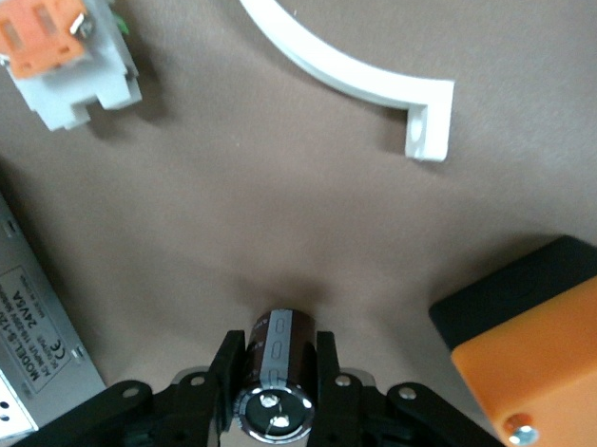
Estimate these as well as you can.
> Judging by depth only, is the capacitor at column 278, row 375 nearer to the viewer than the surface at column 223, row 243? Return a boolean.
true
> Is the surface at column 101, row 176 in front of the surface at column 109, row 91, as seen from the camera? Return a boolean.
false
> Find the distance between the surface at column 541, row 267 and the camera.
about 14.6 centimeters
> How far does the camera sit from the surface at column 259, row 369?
about 12.9 centimeters
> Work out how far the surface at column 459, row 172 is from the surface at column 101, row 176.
about 14.5 centimeters
